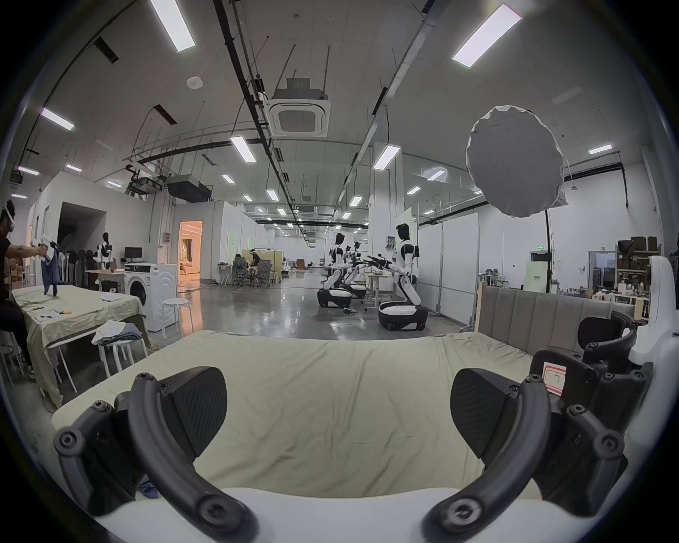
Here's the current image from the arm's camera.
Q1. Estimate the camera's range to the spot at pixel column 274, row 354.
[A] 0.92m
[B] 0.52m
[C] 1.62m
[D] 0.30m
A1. A

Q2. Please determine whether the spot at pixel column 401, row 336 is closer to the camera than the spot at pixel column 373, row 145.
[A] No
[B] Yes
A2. B

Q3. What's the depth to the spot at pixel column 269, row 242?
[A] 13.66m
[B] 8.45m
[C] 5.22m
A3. B

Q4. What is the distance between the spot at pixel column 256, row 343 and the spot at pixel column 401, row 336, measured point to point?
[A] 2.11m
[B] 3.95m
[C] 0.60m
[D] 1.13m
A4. A

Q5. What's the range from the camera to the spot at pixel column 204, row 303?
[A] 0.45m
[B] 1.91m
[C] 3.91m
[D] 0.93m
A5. C

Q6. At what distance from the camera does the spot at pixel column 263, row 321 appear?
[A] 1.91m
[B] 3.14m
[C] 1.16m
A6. B

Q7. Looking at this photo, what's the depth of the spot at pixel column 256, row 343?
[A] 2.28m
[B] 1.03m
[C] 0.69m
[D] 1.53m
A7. B

